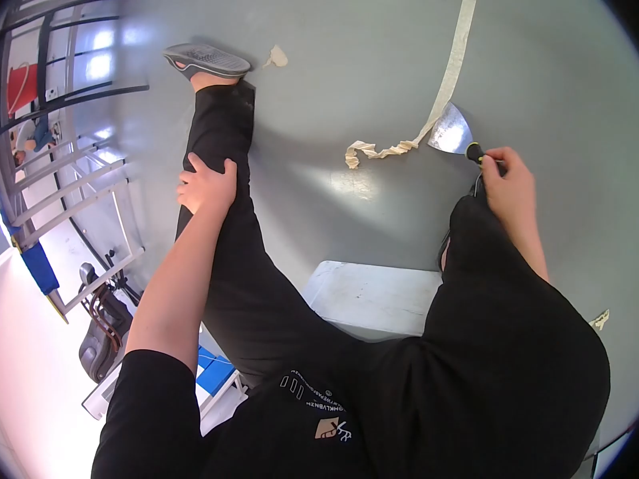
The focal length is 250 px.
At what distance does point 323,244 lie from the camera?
2.089ft

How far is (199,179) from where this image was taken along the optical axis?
0.429m

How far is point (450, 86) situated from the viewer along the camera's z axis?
330mm

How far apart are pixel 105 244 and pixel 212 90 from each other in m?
2.503

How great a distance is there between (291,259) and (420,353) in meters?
0.446

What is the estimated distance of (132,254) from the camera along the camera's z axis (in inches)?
45.14

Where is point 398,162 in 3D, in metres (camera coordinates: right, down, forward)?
(0.159, -0.154, 0.459)

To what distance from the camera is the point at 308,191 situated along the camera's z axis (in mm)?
577

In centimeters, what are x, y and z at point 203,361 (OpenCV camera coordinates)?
(-86.6, 92.5, 153.5)

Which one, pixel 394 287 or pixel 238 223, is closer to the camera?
pixel 238 223

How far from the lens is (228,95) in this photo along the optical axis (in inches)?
17.98

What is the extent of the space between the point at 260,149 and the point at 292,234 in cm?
24.1

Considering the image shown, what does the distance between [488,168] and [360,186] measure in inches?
11.23

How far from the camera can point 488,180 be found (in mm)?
276

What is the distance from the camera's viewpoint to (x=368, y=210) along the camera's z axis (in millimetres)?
535

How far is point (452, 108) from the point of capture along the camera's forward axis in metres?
0.344

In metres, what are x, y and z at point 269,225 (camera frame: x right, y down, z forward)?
(-0.140, -0.041, 0.679)

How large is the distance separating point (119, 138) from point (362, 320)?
1405mm

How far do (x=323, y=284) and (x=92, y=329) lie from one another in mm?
2343
